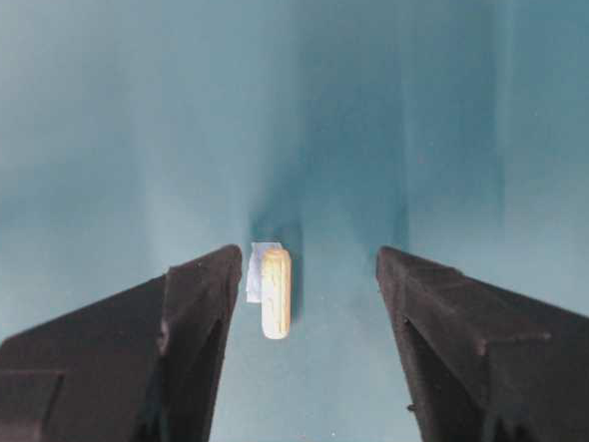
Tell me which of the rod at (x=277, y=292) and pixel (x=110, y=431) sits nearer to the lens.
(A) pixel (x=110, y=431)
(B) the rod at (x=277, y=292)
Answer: (A) pixel (x=110, y=431)
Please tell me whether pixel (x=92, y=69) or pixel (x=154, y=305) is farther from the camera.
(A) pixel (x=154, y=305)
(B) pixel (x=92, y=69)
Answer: (B) pixel (x=92, y=69)
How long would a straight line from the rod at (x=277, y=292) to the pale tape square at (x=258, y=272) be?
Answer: 0.009 m.
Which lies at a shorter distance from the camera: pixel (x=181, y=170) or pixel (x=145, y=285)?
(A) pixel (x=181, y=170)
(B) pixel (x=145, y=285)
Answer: (B) pixel (x=145, y=285)
